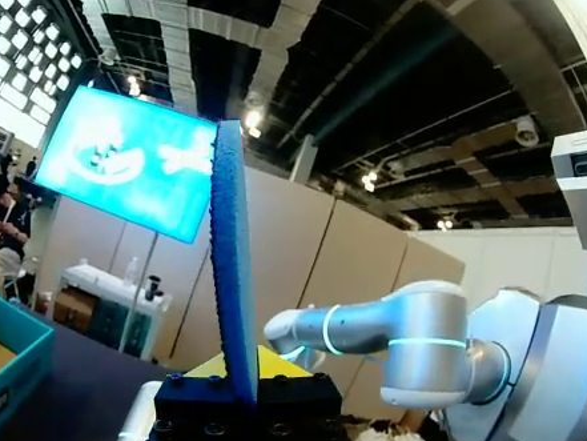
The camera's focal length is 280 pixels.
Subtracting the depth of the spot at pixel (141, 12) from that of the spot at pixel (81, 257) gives -187 cm.
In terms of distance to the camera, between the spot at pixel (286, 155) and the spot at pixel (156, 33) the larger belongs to the spot at pixel (286, 155).
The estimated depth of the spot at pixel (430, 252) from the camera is 241 cm.
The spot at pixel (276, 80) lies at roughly 533 cm from the camera.
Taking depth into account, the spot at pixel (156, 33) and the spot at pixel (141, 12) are 102 cm apart.
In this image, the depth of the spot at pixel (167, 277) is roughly 198 cm.
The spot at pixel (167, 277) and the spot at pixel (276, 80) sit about 478 cm from each other.
